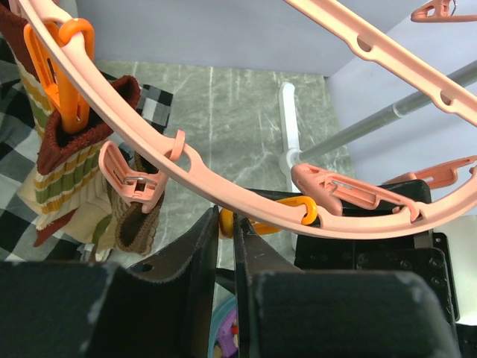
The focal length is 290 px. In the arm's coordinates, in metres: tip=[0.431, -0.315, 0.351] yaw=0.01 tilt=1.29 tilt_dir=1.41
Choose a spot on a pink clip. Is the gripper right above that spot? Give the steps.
Pink clip: pixel (138, 186)
Going straight down, the gripper lands at: (225, 215)
Offset right in the image ≈ -0.043 m
Offset up in the image ≈ 0.012 m
Image right, in the arm's axes = (cos(yaw), sin(yaw)) = (cos(0.01), sin(0.01)) = (1.000, 0.010)
Image up, in the arm's axes = (-sin(yaw), cos(yaw)) = (-0.010, 1.000)
Move = offset right * image right + offset up * image up = -0.043 * (1.000, 0.010) + 0.012 * (-0.010, 1.000) = (-0.043, 0.012) m
New position = tip + move = (0.431, -0.315) + (-0.043, 0.012) = (0.388, -0.303) m
Distance to move = sqrt((-0.043)^2 + 0.012^2) = 0.045 m
Lined up (within 0.02 m)? 0.045 >= 0.02, so no
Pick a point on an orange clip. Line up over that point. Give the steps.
Orange clip: pixel (63, 96)
Going straight down, the gripper lands at: (225, 215)
Offset right in the image ≈ -0.083 m
Offset up in the image ≈ 0.048 m
Image right, in the arm's axes = (cos(yaw), sin(yaw)) = (cos(0.01), sin(0.01)) = (1.000, 0.010)
Image up, in the arm's axes = (-sin(yaw), cos(yaw)) = (-0.010, 1.000)
Move = offset right * image right + offset up * image up = -0.083 * (1.000, 0.010) + 0.048 * (-0.010, 1.000) = (-0.083, 0.047) m
New position = tip + move = (0.431, -0.315) + (-0.083, 0.047) = (0.348, -0.268) m
Distance to move = sqrt((-0.083)^2 + 0.047^2) = 0.095 m
Lined up before the move (within 0.02 m)? 0.095 >= 0.02, so no
